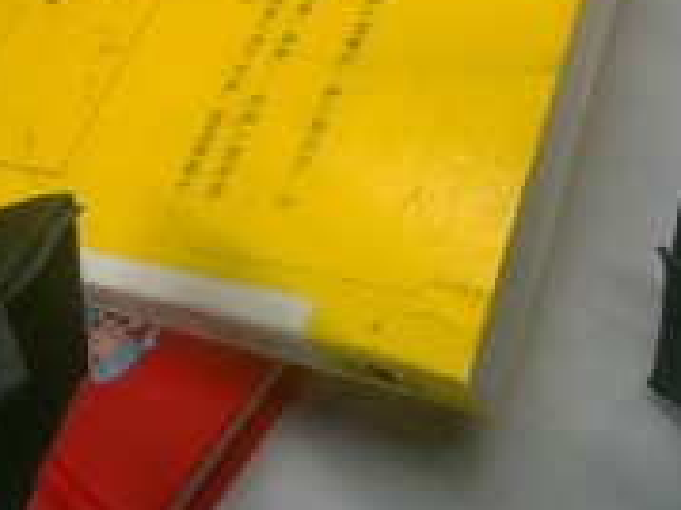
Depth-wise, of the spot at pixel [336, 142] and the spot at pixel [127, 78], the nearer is the spot at pixel [336, 142].
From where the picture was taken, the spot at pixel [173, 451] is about 0.120 meters away.
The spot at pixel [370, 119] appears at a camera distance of 0.112 meters.
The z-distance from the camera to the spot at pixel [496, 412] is 0.112 meters.
